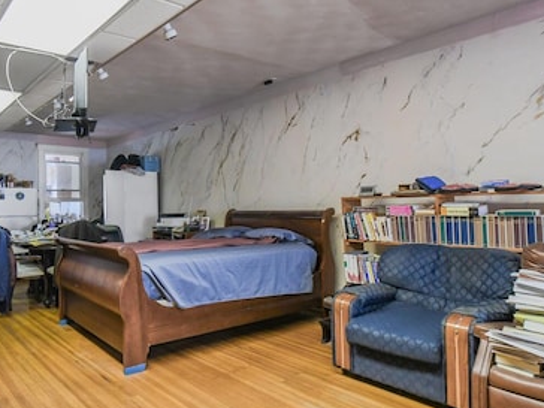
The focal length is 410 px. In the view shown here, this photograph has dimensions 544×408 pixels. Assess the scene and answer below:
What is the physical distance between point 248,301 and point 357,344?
3.64 ft

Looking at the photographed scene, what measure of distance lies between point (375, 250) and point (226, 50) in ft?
7.78

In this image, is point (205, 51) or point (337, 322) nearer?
point (337, 322)

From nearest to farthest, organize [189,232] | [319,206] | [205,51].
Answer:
[205,51], [319,206], [189,232]

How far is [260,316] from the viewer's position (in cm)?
377

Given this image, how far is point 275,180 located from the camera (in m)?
5.04

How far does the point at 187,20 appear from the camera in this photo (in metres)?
3.06

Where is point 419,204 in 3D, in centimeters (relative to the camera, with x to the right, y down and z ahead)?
(124, 0, 390)

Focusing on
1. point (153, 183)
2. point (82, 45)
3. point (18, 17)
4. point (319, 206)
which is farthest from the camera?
point (153, 183)

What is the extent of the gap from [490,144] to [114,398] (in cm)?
336

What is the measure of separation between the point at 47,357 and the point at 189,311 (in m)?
1.20

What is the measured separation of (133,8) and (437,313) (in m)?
2.89

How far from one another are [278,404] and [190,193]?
13.8ft

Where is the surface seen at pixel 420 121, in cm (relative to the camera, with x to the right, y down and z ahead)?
(126, -74, 394)

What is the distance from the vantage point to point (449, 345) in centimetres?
250

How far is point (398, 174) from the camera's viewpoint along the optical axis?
13.3ft

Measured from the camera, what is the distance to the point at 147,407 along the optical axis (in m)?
2.34

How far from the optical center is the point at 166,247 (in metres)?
3.83

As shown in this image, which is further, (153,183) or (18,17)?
(153,183)

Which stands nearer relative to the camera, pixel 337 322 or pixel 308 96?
pixel 337 322

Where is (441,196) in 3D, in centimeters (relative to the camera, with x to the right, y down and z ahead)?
(126, -6, 349)

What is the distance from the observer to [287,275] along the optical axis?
3964 millimetres

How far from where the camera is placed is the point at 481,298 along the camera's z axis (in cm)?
299
